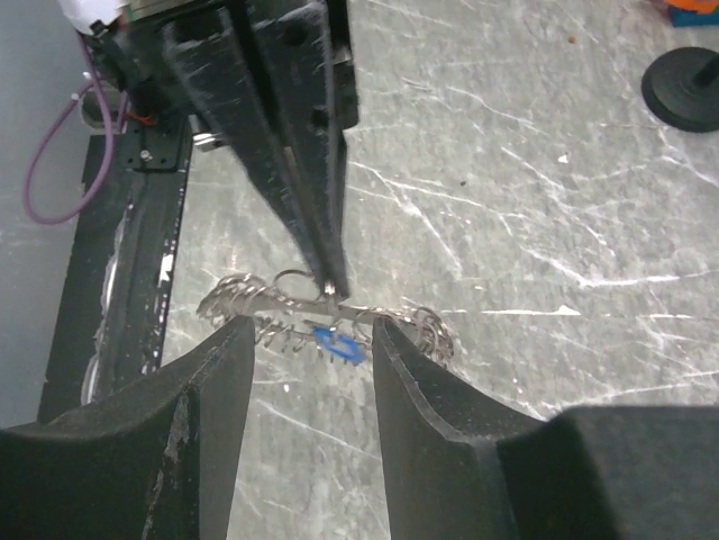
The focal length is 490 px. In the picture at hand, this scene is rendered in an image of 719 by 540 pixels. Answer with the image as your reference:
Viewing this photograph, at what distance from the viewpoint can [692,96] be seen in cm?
57.7

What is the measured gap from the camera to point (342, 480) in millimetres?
464

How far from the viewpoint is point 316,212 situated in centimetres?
19.2

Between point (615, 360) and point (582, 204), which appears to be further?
point (582, 204)

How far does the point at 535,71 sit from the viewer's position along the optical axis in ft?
1.99

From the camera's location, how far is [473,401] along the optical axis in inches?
3.31

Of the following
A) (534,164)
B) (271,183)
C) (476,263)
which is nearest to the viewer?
(271,183)

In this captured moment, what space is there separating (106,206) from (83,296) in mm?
108

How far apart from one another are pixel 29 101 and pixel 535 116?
24.82 inches

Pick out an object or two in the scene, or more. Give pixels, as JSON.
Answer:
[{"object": "blue key", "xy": [338, 343]}, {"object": "keyring", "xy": [239, 295]}]

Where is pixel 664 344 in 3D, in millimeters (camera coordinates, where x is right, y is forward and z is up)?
(305, 506, -75)

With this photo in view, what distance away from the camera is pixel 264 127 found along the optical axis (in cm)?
17.0

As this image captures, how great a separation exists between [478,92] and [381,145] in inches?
5.44

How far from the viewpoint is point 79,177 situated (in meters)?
0.56

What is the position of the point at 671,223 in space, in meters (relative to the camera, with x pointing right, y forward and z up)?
(0.337, 0.546, 0.051)

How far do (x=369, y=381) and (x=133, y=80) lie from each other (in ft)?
1.33

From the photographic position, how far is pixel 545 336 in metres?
0.51

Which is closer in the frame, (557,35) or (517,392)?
(517,392)
